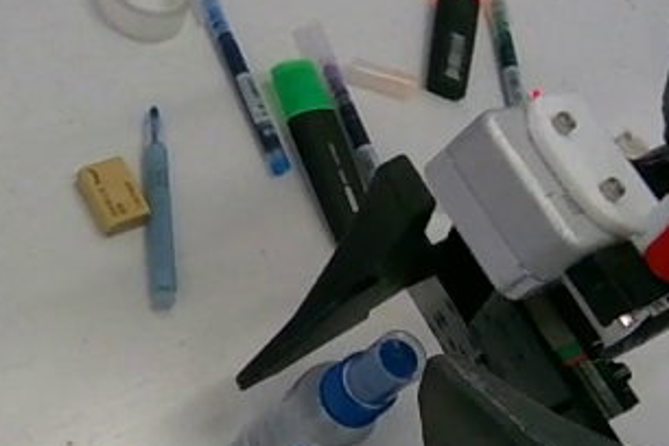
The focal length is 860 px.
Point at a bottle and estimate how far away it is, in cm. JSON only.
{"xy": [329, 409], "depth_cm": 28.9}
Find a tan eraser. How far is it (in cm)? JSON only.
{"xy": [110, 191], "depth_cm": 39.5}
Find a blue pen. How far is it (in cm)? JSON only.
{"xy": [208, 3], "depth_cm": 46.9}
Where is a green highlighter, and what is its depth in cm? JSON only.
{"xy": [304, 101], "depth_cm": 44.5}
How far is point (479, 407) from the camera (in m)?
0.117
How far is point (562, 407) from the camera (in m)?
0.249
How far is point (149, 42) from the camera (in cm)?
45.3
